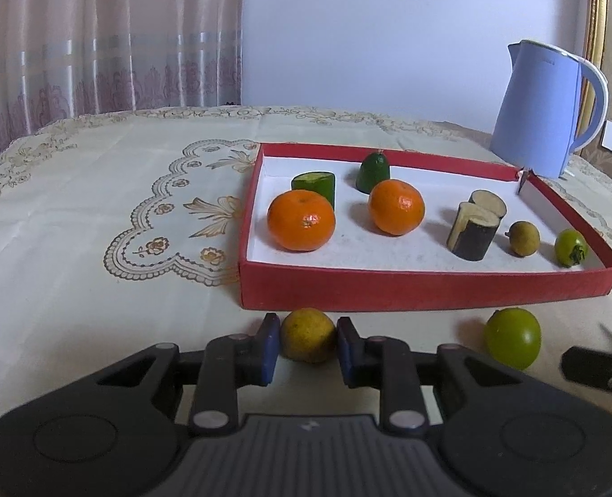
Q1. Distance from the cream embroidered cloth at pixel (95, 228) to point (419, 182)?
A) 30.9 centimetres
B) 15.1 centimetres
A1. A

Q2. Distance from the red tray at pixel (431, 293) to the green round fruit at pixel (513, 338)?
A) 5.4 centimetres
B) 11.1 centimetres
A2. A

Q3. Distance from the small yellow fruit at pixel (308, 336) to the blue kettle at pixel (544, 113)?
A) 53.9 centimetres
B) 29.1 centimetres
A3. A

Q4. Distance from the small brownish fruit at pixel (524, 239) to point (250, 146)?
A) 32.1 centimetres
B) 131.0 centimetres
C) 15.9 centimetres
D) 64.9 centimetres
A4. A

